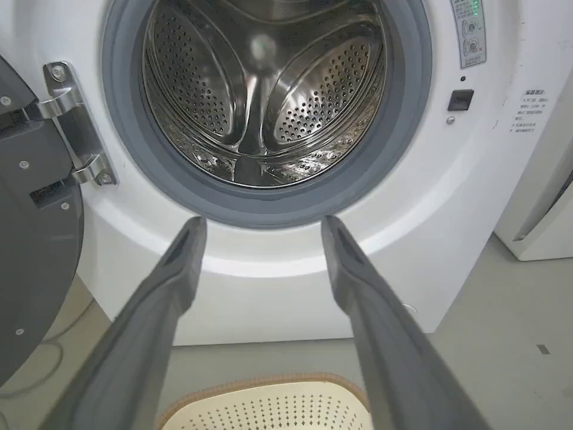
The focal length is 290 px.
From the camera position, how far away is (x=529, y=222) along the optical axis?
2.349ft

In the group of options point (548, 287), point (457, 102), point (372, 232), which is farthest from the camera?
point (548, 287)

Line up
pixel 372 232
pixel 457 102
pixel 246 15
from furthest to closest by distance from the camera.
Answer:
pixel 246 15 → pixel 372 232 → pixel 457 102

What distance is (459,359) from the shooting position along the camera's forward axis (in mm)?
578

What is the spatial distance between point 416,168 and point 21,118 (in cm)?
42.7

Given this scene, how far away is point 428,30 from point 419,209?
0.702 feet

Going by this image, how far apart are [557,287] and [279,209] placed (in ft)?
2.393

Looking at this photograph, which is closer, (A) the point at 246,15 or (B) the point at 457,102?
(B) the point at 457,102

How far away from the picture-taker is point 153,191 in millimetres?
369

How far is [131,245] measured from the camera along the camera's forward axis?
1.298 ft

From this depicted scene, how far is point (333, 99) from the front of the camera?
0.682m

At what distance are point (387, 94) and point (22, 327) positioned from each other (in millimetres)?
493

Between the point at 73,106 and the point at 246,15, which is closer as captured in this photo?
the point at 73,106

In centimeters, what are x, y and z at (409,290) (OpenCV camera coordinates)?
(20.3, 12.5, 49.8)

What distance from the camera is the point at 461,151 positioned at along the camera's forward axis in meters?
0.357

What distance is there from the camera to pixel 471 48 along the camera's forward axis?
0.286 meters

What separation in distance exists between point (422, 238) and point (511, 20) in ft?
0.864

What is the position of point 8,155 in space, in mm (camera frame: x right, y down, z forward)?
(-248, -53, 240)

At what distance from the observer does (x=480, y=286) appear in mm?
715

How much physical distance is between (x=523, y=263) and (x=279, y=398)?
2.360 feet

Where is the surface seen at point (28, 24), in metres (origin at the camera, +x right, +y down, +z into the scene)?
(-0.234, -0.174, 0.238)

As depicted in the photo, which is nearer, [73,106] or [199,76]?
[73,106]

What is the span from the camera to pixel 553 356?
574 mm
